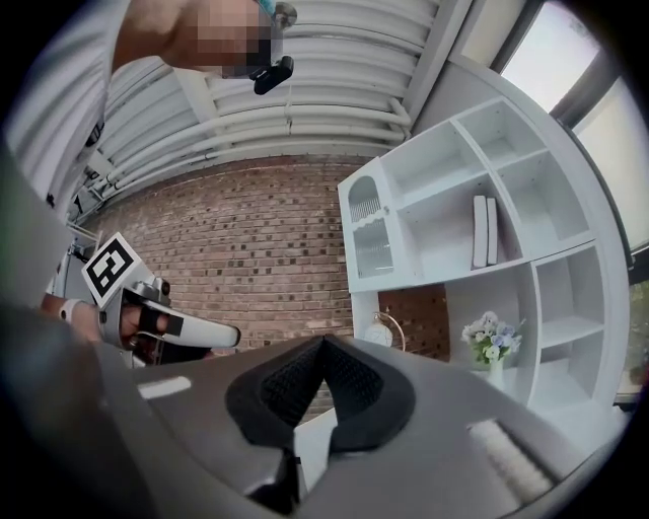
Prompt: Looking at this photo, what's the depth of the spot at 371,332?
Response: Approx. 607 mm

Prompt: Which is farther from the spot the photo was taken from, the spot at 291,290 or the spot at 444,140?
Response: The spot at 291,290

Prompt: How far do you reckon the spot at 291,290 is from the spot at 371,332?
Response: Approx. 557 mm

